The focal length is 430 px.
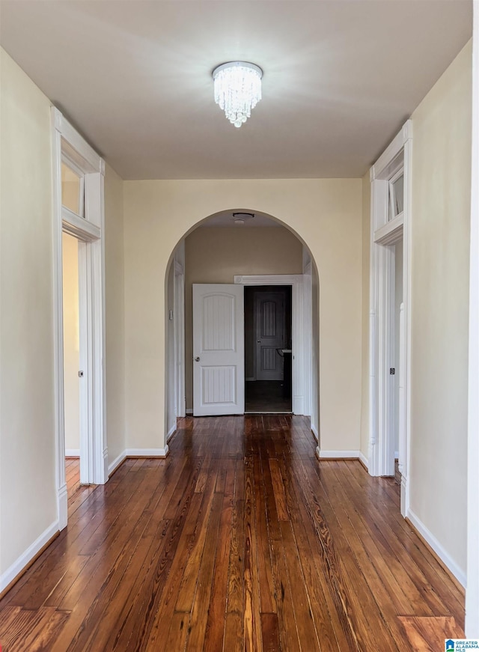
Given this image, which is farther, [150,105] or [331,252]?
[331,252]

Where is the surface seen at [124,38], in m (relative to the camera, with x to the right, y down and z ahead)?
(-0.58, -1.45, 2.18)

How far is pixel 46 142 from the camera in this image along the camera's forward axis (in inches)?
108

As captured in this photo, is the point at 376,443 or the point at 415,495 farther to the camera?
the point at 376,443

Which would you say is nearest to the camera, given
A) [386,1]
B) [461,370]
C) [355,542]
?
[386,1]

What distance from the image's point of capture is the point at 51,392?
2809 mm

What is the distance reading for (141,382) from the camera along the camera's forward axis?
4.52 meters

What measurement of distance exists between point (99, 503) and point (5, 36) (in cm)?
306

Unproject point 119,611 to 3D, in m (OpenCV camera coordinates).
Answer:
(-0.57, 1.36, 2.06)

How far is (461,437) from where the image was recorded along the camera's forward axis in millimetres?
2271

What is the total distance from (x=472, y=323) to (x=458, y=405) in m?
0.73

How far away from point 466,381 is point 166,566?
6.30 ft

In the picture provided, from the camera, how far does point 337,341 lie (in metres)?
4.43

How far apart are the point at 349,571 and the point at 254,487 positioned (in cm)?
133

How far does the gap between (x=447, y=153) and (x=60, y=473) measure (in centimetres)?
313

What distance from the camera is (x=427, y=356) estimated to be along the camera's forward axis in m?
2.72

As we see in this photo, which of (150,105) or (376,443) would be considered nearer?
(150,105)

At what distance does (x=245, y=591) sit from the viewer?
2.21 m

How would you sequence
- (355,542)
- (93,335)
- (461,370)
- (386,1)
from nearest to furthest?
(386,1), (461,370), (355,542), (93,335)

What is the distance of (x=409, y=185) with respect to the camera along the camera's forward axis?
9.98 ft

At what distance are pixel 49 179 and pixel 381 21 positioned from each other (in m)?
2.09

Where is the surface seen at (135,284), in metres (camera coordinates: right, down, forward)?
(-1.07, -0.43, 4.49)

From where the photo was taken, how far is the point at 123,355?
4.49m
